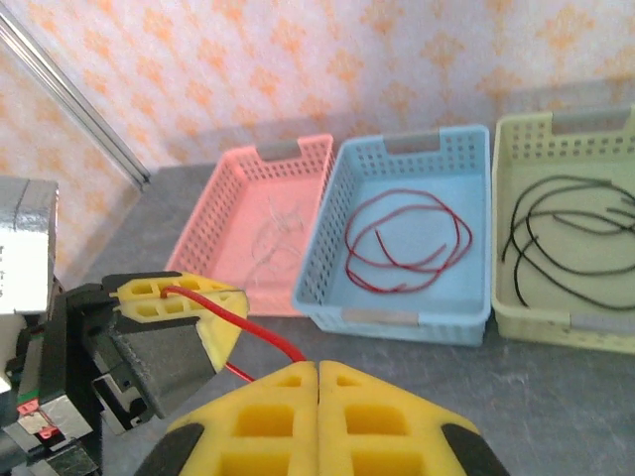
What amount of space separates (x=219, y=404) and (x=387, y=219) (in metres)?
0.520

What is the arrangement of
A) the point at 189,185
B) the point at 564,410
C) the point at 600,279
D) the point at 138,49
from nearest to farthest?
the point at 564,410
the point at 600,279
the point at 138,49
the point at 189,185

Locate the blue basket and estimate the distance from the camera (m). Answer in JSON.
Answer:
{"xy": [391, 317], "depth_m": 0.385}

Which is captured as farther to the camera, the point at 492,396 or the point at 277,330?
the point at 277,330

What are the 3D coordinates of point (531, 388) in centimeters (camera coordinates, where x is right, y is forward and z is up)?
(20.9, 38.2, -15.3)

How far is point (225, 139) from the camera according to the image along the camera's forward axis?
778 mm

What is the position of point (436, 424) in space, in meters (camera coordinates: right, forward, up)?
(0.019, 0.063, -0.031)

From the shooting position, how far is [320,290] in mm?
499

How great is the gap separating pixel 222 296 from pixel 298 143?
0.469 metres

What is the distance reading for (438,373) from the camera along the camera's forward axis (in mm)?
419

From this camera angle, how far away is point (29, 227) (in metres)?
0.135

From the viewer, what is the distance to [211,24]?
588 millimetres

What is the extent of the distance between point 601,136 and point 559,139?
4.7cm

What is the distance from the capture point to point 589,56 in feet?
1.580

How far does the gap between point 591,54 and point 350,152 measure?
1.084 ft

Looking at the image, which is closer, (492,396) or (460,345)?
(492,396)

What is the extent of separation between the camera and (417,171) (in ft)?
1.951

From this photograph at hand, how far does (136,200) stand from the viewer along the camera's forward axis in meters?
0.852
